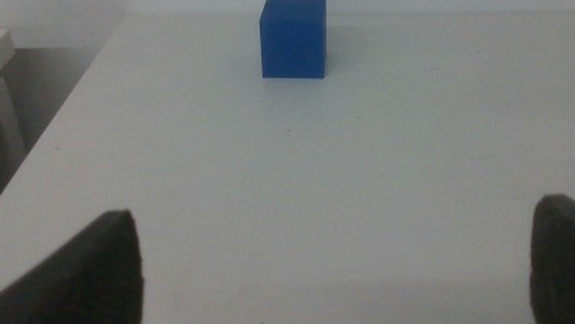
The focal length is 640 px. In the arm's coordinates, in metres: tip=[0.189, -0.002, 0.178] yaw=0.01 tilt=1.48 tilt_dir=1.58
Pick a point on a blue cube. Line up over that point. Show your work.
Blue cube: at (294, 39)
Spot straight below the gripper: below the picture
Gap right in the picture ≈ -0.026 m
Gap up in the picture ≈ 0.381 m
Picture right, in the arm's axes = (cos(yaw), sin(yaw)) = (cos(0.01), sin(0.01)) = (1.000, 0.010)
Picture up, in the arm's axes = (-sin(yaw), cos(yaw)) = (-0.010, 1.000)
Move = gap right × picture right + gap up × picture up = -0.026 × (1.000, 0.010) + 0.381 × (-0.010, 1.000) = (-0.030, 0.381) m
New position = tip + move = (0.189, -0.002) + (-0.030, 0.381) = (0.159, 0.379) m
Distance to move = √((-0.030)² + 0.381²) = 0.382 m
Lined up before moving (within 0.02 m)? 0.382 ≥ 0.02, so no
